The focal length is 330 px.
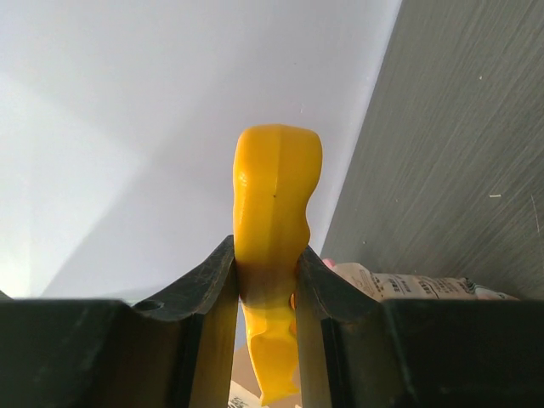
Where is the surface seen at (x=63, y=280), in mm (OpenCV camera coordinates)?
(-629, 231, 988)

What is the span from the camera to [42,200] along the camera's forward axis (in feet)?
2.303

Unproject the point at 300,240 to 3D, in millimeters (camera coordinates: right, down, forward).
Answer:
(9, 12, 110)

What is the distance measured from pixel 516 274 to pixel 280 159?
27.0 centimetres

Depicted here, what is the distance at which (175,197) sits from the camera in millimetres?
732

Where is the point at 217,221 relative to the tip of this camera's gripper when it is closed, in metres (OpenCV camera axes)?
(-0.134, 0.025, 0.665)

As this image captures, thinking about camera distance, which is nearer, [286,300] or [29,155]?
[286,300]

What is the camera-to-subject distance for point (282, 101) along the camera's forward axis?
564mm

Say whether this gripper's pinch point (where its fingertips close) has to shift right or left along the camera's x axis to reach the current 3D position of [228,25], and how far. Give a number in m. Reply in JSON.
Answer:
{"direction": "left", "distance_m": 0.060}

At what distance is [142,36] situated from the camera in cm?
45.8

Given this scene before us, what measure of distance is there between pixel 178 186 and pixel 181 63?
281 mm

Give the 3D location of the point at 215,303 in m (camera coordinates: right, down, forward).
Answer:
(-0.013, 0.023, 0.077)

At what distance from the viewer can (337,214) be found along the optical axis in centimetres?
73.4

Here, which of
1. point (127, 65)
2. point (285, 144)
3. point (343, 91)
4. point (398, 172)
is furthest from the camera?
point (343, 91)

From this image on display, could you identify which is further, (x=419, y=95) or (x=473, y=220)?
(x=419, y=95)

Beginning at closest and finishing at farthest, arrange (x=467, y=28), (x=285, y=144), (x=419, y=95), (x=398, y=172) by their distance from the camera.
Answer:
(x=285, y=144), (x=467, y=28), (x=419, y=95), (x=398, y=172)

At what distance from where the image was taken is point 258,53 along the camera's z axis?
0.495 meters

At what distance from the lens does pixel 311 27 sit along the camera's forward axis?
47.2 centimetres

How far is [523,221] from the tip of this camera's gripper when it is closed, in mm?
223

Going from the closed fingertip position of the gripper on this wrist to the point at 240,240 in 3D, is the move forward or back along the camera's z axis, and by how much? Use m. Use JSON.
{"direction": "back", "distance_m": 0.042}

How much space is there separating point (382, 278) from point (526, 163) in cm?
14.1

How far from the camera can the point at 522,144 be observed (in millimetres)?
252

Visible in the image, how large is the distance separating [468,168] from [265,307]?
27.0 centimetres

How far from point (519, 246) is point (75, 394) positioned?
1.027 ft

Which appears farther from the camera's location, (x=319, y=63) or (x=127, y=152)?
(x=127, y=152)

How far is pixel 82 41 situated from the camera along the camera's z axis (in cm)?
45.6

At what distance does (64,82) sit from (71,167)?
7.47 inches
